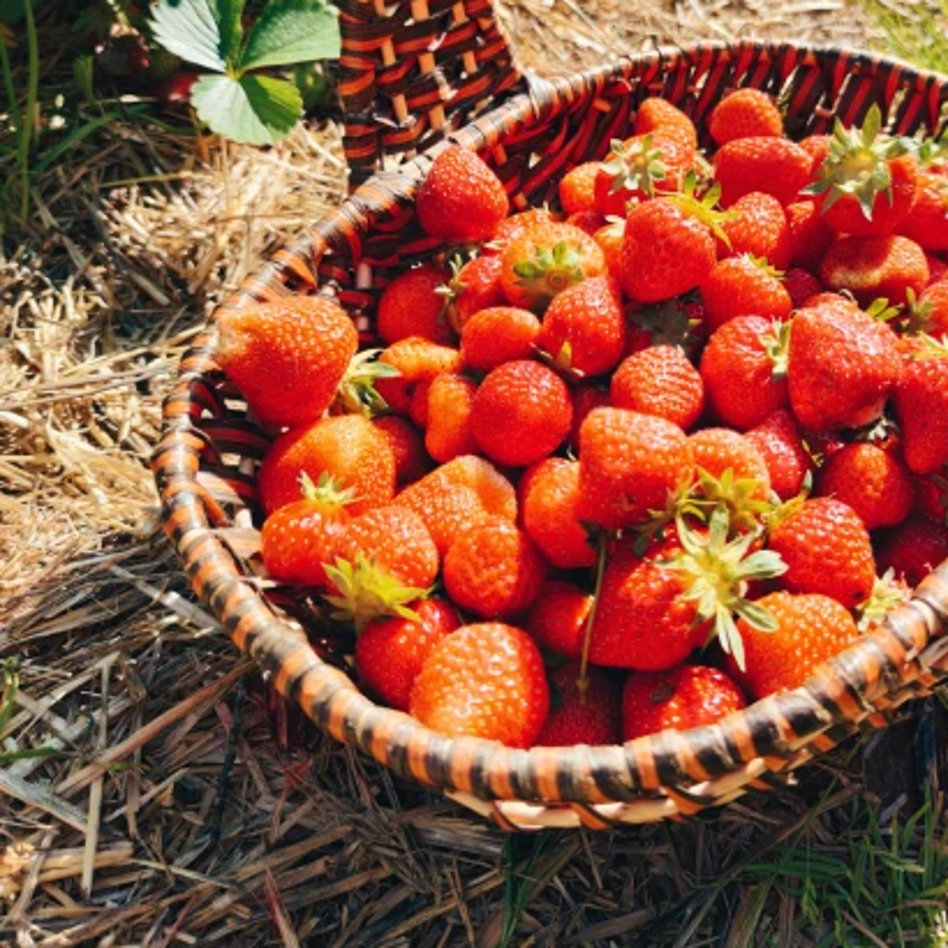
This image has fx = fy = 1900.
Query: Tell me the width of the strawberry seen at (287, 354) in the real world. Reply in plain English.
Result: That'd be about 40 millimetres.
Query: How far is the pile of strawberries from me, looking through this camera? Reply in plain English.
Result: Somewhere near 549 millimetres.
